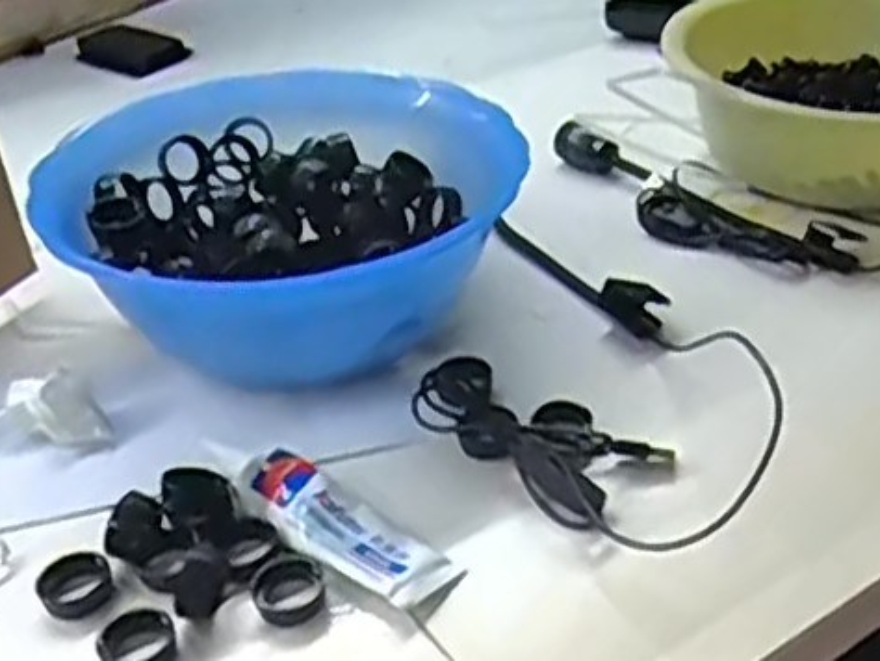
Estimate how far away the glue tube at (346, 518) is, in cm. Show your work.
Opposite edges: (203, 439), (429, 597)
True size: about 11.8 cm
Size in pixels = sqrt((429 - 203)^2 + (597 - 439)^2) = 276 px
Focal length: about 1180 px
Depth = focal length * true size / size in pixels = 1180 * 11.8 / 276 = 50.4 cm
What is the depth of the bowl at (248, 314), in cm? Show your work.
Opposite edges: (26, 199), (516, 199)
True size: about 26.1 cm
Size in pixels = 516 - 26 = 490 px
Depth = focal length * true size / size in pixels = 1180 * 26.1 / 490 = 62.9 cm
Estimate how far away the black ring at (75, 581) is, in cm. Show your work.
Opposite edges: (35, 586), (116, 587)
True size: about 3.3 cm
Size in pixels = sqrt((116 - 35)^2 + (587 - 586)^2) = 81 px
Depth = focal length * true size / size in pixels = 1180 * 3.3 / 81 = 48.1 cm
